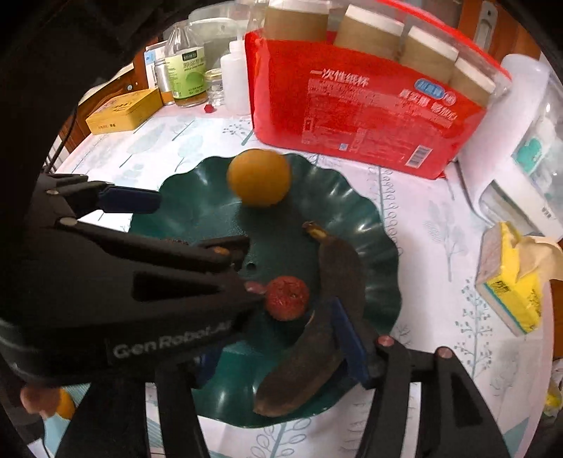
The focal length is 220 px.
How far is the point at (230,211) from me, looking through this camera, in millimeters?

Roughly 197 mm.

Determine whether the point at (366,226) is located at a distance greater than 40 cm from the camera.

No

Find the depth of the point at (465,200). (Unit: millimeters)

Depth: 239 mm.

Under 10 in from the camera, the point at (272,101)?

Yes

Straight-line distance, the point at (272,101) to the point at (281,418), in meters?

Close to 0.272 m.

